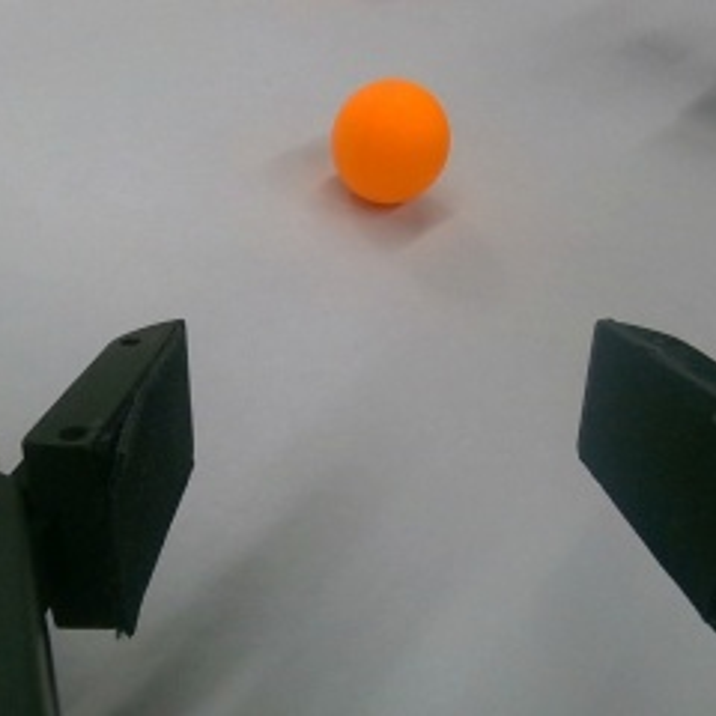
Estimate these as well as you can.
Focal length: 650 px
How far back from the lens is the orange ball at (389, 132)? 8.1 in
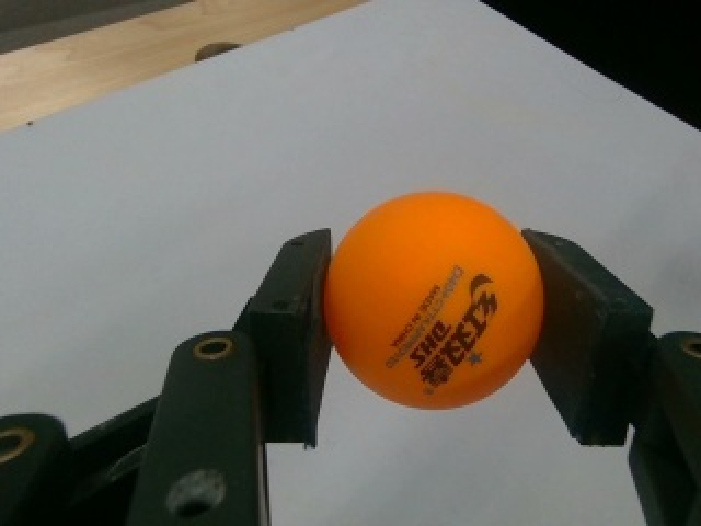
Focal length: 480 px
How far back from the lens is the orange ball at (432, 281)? 3.2 in
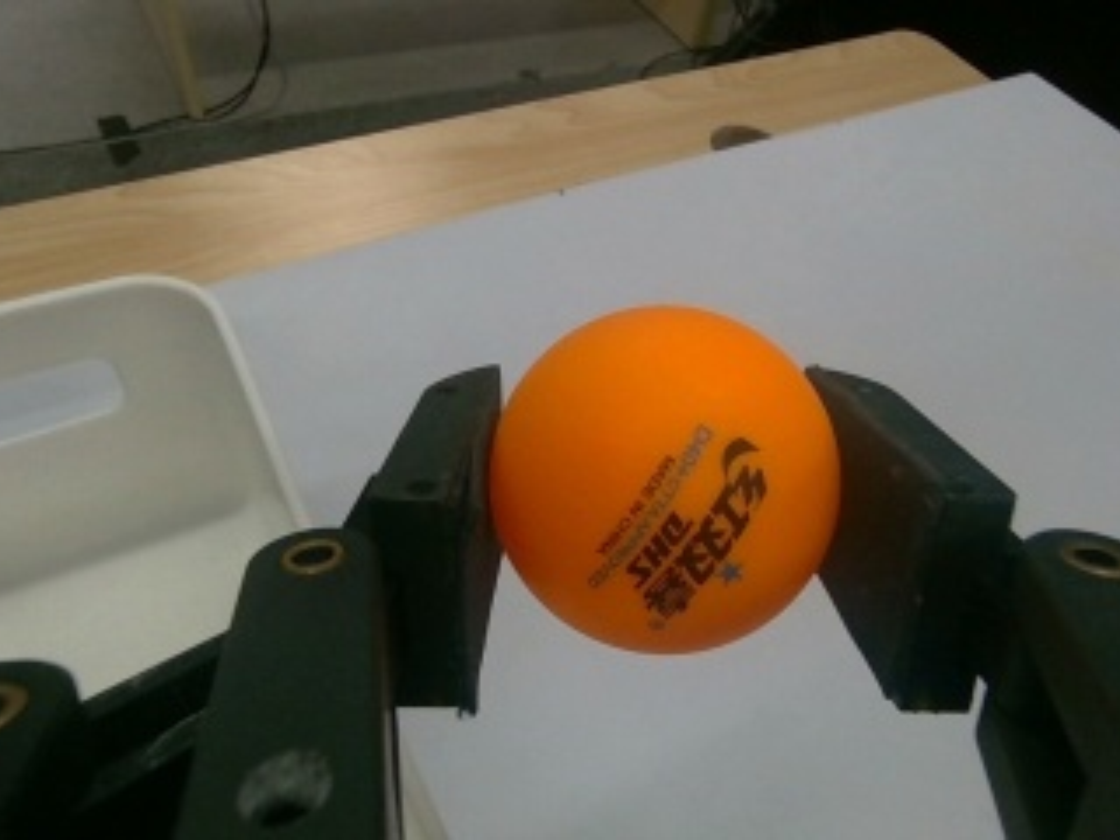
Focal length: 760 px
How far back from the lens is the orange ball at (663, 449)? 3.2 in
